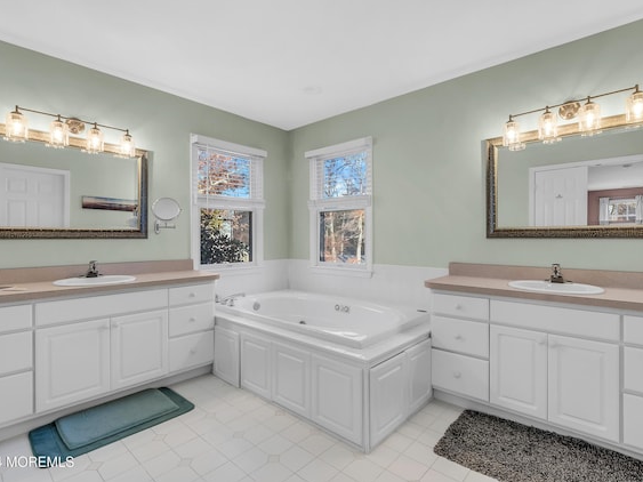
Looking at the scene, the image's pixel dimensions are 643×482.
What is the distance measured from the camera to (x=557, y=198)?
239 cm

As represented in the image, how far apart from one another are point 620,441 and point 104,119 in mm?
4023

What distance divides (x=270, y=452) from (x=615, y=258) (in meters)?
2.45

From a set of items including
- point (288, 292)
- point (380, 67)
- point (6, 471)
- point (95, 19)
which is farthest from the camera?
point (288, 292)

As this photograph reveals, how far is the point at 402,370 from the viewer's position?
2182 mm

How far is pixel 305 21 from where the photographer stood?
2.14 meters

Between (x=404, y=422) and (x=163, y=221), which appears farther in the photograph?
(x=163, y=221)

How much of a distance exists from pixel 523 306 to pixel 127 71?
11.1ft

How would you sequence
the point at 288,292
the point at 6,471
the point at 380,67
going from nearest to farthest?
the point at 6,471 → the point at 380,67 → the point at 288,292

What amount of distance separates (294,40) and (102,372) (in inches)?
103

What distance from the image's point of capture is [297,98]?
3.27m

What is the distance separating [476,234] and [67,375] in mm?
3046

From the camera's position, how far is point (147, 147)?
3.02m

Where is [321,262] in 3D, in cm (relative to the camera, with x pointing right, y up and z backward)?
(0, -24, -389)

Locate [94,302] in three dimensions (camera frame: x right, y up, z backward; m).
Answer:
(-1.52, -0.41, -2.31)

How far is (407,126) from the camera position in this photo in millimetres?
3124

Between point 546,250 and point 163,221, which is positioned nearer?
point 546,250

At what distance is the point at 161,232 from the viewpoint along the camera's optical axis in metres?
3.10

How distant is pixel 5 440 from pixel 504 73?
4.12 meters

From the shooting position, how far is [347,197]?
11.9 ft

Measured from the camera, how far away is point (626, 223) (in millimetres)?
2147

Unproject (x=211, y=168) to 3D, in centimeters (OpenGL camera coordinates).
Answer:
(-111, 74, -349)
